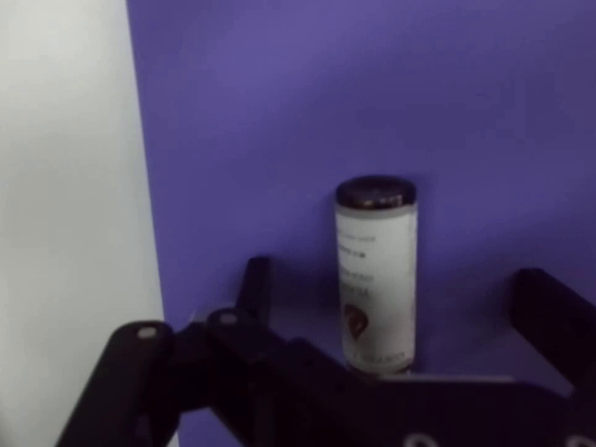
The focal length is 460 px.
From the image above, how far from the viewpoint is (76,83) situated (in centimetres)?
14.3

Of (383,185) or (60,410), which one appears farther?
(60,410)

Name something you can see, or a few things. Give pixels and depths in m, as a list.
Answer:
- bottle (378, 279): 0.133 m

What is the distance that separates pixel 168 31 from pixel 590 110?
0.414ft

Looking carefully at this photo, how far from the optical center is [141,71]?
0.454 ft

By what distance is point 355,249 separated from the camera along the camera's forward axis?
0.429 feet

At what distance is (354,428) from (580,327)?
8.5cm

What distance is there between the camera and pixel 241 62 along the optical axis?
13.5 cm

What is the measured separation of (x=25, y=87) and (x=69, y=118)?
16 mm

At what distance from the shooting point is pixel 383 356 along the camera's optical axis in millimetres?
143

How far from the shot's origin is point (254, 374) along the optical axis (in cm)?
9.5

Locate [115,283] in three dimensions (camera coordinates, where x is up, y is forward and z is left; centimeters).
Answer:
(-2.2, 17.0, 6.7)

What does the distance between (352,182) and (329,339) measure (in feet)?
0.209

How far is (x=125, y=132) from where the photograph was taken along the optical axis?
14.8cm

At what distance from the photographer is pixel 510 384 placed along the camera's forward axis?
0.095 meters

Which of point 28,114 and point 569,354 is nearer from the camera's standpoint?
point 569,354

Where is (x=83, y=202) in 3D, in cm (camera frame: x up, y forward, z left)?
(0.7, 15.8, 7.4)

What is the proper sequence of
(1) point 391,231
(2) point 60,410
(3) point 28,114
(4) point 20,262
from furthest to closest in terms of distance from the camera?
(2) point 60,410
(4) point 20,262
(3) point 28,114
(1) point 391,231
